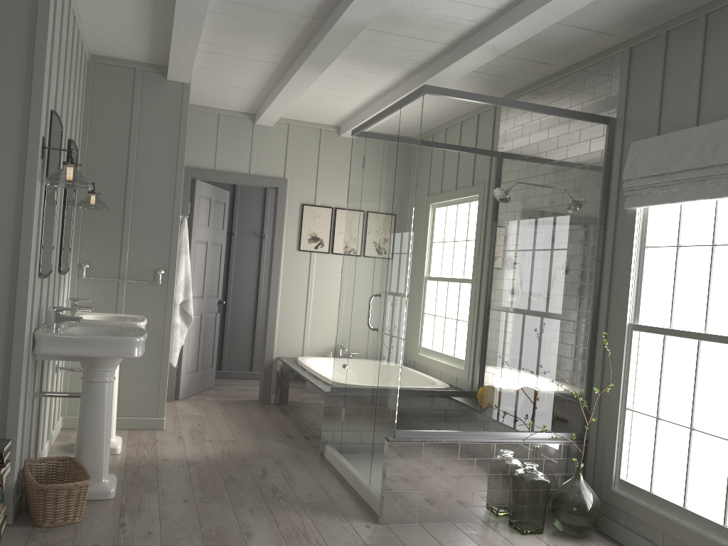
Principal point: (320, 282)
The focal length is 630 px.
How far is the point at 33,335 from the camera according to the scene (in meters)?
3.15

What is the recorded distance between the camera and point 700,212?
3.10 meters

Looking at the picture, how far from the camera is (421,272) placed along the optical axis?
3401 mm

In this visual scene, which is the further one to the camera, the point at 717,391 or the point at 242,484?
the point at 242,484

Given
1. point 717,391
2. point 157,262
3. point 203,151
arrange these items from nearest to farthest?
point 717,391 < point 157,262 < point 203,151

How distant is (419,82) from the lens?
14.5 feet

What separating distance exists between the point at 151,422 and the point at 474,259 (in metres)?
2.82

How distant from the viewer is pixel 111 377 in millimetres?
3442

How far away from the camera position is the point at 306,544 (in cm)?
303

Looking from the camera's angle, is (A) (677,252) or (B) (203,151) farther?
(B) (203,151)

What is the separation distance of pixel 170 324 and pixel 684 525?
355 centimetres

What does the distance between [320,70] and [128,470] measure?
2.89 meters

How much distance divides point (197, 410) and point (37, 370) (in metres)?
2.38

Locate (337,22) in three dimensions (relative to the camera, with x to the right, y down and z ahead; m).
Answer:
(0.10, -1.43, 3.44)

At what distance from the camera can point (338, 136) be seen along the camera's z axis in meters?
6.24

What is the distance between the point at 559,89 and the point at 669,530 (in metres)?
2.74

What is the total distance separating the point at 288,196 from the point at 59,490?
3.76 m

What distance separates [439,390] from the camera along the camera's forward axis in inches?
136

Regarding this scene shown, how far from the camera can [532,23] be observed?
128 inches

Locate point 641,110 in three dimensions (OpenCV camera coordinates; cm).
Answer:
(177, -95, 346)

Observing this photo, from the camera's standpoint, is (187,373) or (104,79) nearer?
(104,79)

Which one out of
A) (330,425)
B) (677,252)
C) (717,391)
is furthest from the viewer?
(330,425)

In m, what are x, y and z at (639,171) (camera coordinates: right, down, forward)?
(1.71, -0.59, 3.36)
